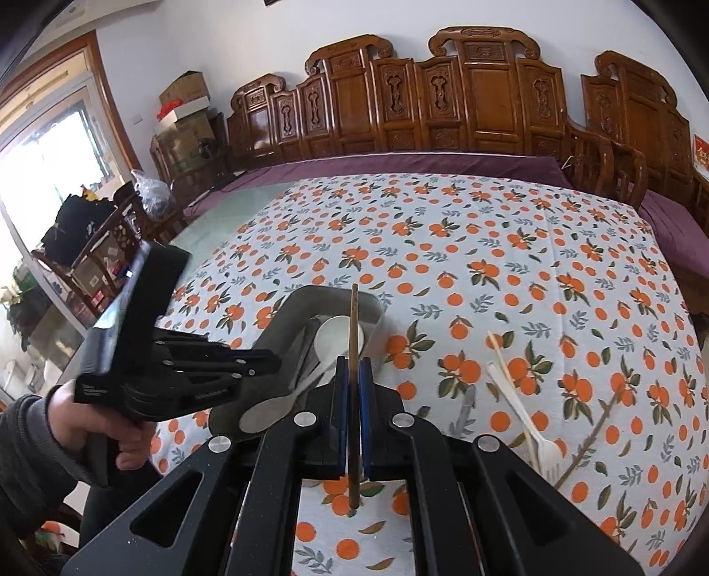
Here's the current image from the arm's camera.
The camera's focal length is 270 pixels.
Is point (390,335) further back in the scene than point (144,176)? Answer yes or no.
No.
how much behind point (393,402) is point (292,108)
In cm, please.
124.4
what is distance between point (292,108) and point (331,389)
In cm, please.
175.8
Does point (171,337) appear closer to the camera than point (463,142) in this picture? Answer yes or no.
Yes.
What depth would a depth sensor at the camera report for point (331,389), in cm?
9.9
If you stretched a string from point (171,337) straight to point (463,142), how long would it be, in cm?
131.2
